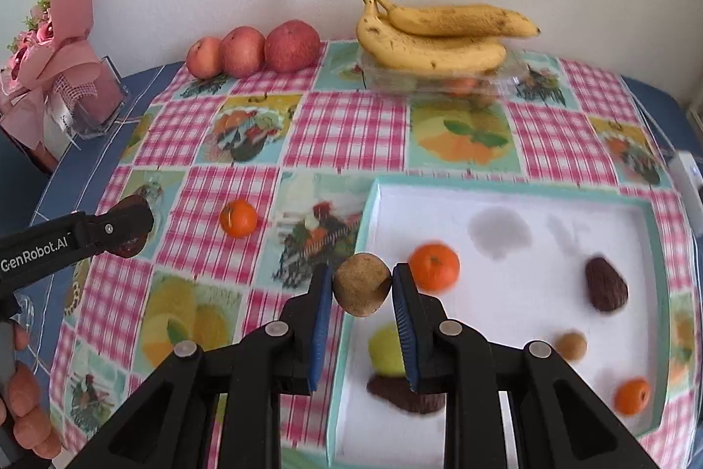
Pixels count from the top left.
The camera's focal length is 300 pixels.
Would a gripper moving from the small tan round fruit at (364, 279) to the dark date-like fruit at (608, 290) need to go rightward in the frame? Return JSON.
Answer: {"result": "yes"}
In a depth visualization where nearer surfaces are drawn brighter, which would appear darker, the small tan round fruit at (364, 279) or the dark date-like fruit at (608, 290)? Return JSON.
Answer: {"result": "the dark date-like fruit"}
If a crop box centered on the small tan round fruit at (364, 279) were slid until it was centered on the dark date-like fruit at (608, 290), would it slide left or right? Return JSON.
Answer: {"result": "right"}
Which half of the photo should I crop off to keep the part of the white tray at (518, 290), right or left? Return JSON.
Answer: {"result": "left"}
